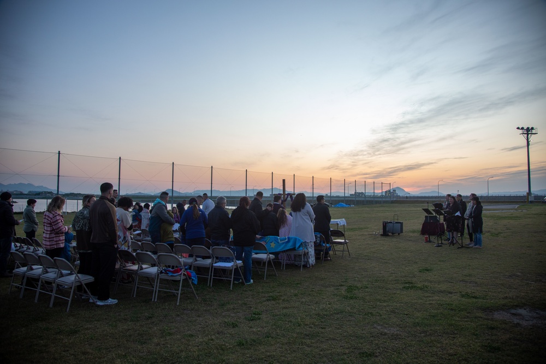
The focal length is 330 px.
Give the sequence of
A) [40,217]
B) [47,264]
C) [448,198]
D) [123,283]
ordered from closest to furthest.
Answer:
1. [47,264]
2. [123,283]
3. [448,198]
4. [40,217]

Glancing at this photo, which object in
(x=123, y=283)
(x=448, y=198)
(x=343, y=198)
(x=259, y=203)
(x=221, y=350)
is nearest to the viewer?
(x=221, y=350)

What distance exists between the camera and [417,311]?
4418 mm

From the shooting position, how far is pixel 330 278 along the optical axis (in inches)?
254

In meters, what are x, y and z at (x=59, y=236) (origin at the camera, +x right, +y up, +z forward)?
(-3.65, -0.92, 5.64)

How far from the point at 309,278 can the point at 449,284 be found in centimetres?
250

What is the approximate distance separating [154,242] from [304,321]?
417 cm

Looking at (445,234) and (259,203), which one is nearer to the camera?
(259,203)

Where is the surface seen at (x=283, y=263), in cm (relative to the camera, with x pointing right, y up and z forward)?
(25, -190, 765)

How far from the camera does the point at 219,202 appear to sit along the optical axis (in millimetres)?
6508

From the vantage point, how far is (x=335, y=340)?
360cm

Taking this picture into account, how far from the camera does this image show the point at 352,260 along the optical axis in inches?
328

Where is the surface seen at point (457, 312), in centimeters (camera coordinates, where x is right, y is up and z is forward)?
(243, -173, 436)

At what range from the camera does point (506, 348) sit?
333 centimetres

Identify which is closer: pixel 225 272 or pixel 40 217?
pixel 225 272

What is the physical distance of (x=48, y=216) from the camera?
5.49m

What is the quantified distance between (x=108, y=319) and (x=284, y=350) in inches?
97.5

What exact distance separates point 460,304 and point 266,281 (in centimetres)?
326

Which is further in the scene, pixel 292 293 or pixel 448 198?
pixel 448 198

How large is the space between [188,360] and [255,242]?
3.15 m

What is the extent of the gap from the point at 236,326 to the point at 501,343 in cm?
290

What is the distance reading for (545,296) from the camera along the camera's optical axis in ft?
16.6

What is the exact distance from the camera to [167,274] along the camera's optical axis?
5188 mm
